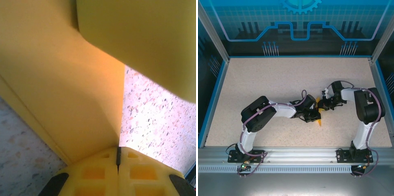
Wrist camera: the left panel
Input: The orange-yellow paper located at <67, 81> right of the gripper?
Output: No.
